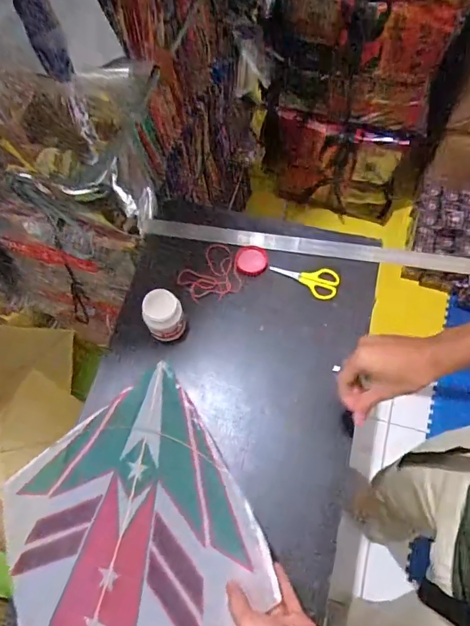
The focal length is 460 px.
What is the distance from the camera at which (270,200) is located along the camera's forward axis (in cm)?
167.3

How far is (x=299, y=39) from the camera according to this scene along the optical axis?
1.14 m

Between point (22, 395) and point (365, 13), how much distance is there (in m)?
1.35

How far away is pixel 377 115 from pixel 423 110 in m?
0.12

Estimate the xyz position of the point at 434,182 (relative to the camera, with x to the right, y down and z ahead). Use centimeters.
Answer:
(63.6, -41.6, 147.0)

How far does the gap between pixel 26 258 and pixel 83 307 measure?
202mm

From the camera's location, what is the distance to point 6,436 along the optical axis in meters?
1.36

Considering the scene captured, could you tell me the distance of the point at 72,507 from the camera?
2.053ft

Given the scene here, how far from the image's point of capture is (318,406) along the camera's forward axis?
0.70 m

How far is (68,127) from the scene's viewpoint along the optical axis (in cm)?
60.7

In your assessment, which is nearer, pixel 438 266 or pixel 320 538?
pixel 320 538

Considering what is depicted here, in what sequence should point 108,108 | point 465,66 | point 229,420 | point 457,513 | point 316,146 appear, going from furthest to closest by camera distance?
1. point 316,146
2. point 465,66
3. point 229,420
4. point 108,108
5. point 457,513

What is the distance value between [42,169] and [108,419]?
15.07 inches

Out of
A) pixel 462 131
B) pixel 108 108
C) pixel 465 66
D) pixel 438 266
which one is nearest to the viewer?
pixel 108 108

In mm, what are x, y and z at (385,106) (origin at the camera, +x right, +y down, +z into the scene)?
(406, -559, 1246)

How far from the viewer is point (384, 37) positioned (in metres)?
1.05

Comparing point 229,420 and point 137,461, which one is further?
point 229,420

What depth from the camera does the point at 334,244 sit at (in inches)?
31.11

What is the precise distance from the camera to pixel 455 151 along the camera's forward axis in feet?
4.45

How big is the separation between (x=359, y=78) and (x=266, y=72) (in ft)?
0.79

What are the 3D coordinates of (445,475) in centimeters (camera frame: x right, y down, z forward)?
(24.9, 19.2, 54.5)

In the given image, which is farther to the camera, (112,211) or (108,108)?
(112,211)

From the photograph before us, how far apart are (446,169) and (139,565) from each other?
136.8 centimetres
